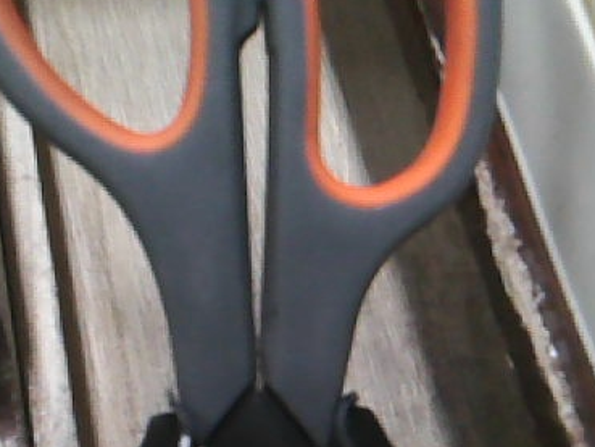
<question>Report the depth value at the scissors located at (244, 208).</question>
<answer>11.8 centimetres</answer>
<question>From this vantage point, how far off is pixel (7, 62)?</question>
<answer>10.9 centimetres</answer>
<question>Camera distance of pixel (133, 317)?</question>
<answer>20.8 centimetres</answer>
